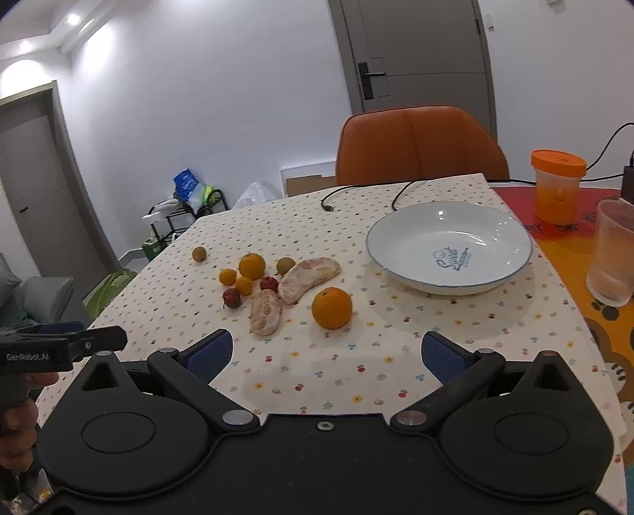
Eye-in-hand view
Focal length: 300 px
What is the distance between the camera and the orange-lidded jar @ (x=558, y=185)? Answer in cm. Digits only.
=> 34
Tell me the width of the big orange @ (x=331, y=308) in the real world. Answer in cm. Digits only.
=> 4
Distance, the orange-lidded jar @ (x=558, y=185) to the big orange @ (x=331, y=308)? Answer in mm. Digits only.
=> 390
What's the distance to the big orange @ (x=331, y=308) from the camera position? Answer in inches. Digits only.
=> 11
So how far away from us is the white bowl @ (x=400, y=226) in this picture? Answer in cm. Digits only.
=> 41
